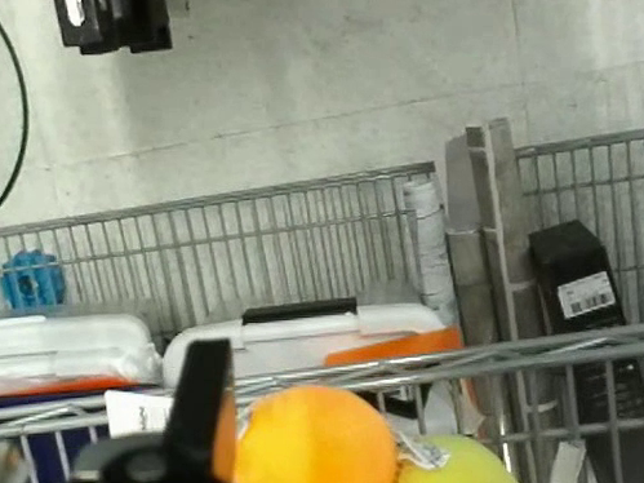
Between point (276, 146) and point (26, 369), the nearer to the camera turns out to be point (26, 369).
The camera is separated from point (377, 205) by 114.0 cm.
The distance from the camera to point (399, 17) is 114.3 cm.
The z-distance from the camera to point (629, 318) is 111.1 cm.
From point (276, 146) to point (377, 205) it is 15.7 cm.
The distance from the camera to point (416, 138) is 117.7 cm.
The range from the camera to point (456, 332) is 92.4 cm.
